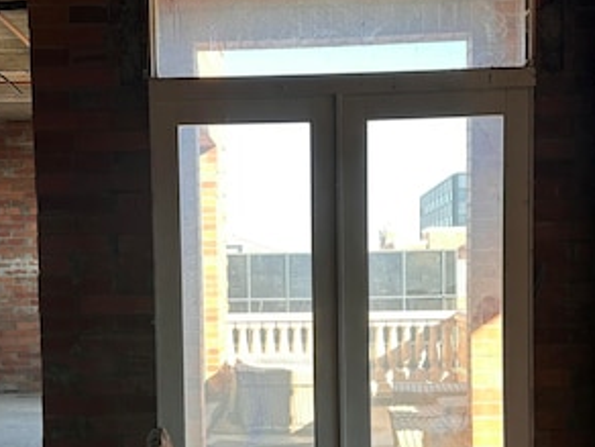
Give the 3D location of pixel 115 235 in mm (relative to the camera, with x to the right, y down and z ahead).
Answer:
(-759, 54, 3548)

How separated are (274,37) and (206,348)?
4.29 feet

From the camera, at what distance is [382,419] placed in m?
3.47

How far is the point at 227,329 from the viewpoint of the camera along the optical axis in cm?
353

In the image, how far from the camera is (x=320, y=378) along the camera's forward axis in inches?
137

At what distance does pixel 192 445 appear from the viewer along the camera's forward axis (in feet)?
11.5

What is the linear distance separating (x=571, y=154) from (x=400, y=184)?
0.69m

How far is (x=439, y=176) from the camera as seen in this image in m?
3.54

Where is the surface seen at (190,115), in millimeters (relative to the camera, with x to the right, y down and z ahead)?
(-440, -435, 3567)

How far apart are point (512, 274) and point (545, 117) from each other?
635 mm

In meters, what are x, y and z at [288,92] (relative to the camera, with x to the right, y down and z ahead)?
(-0.04, -0.52, 3.57)

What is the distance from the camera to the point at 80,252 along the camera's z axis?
3.55 meters

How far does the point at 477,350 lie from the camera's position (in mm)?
3501

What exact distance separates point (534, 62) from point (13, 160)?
8.07m

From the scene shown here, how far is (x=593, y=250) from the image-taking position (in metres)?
3.49

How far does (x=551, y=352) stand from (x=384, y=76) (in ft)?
4.27

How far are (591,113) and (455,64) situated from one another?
0.57m

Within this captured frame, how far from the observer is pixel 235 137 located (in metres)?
3.58
